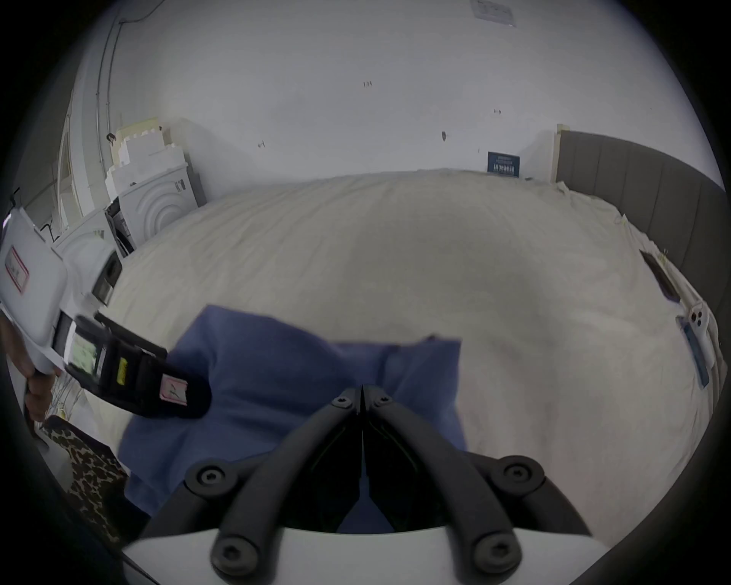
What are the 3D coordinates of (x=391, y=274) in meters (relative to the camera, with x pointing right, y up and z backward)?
(0.029, 0.022, -0.247)

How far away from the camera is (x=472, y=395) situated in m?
0.130

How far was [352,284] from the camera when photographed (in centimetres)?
24.1

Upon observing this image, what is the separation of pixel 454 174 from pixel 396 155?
331 mm

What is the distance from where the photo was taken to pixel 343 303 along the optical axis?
21.9 centimetres

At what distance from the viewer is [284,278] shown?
26.4 centimetres

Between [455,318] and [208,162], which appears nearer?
[455,318]

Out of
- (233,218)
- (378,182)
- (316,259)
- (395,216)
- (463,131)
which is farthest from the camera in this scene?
(463,131)

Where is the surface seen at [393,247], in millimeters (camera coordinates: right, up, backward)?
(38, 63, -293)

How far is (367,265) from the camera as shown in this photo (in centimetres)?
26.6

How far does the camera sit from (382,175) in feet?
2.653

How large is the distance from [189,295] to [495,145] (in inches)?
49.58

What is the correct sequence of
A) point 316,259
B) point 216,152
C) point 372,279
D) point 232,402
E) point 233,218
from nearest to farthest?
point 232,402 → point 372,279 → point 316,259 → point 233,218 → point 216,152

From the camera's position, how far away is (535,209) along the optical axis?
0.385 metres

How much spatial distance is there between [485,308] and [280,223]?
417 millimetres

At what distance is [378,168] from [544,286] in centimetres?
100.4

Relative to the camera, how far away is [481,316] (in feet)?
0.606

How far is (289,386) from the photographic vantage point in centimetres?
13.6

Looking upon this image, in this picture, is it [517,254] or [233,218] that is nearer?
[517,254]

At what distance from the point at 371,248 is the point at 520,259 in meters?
0.210

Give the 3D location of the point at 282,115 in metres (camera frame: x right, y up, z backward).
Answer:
(-0.448, 0.955, -0.846)

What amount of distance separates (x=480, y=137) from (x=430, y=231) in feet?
2.967

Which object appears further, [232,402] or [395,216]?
[395,216]
